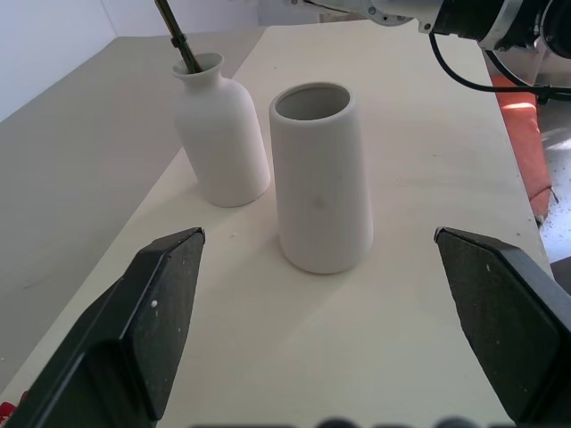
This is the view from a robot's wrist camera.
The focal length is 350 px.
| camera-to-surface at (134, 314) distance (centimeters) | 6.1 |
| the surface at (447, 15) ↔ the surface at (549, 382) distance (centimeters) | 28.5 |
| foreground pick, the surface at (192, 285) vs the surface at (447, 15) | surface at (192, 285) |
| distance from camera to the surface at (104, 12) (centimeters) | 84.0 |
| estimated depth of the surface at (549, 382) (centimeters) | 6.2 |
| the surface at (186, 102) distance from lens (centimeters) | 30.1 |
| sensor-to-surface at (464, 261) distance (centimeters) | 9.0 |
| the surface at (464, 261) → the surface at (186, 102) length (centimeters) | 27.2 |
